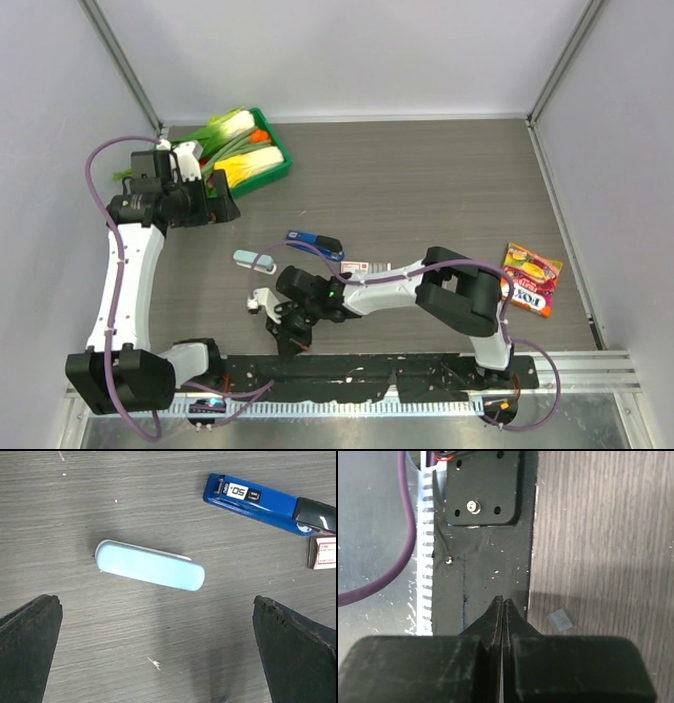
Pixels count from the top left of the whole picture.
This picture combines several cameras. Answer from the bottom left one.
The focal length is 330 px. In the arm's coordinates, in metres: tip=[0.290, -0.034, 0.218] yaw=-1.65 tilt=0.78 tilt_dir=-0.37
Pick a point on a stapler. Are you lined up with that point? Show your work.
Stapler: pixel (255, 502)
Going straight down, the gripper lands at: (108, 557)
Error right in the picture ≈ 0.148 m
Error up in the picture ≈ 0.051 m
Picture right, in the arm's axes = (cos(yaw), sin(yaw)) = (cos(-1.65), sin(-1.65)) = (-0.079, -0.997)
Picture up, in the arm's axes = (-sin(yaw), cos(yaw)) = (0.997, -0.079)
Move = error right · picture right + error up · picture up = 0.148 · (-0.079, -0.997) + 0.051 · (0.997, -0.079) = (0.039, -0.152) m
Goal = tip + move = (0.290, -0.034) + (0.039, -0.152) = (0.329, -0.186) m
Distance to move = √(0.039² + (-0.152)²) = 0.157 m
Lined up (within 0.02 m)? 0.157 ≥ 0.02, so no
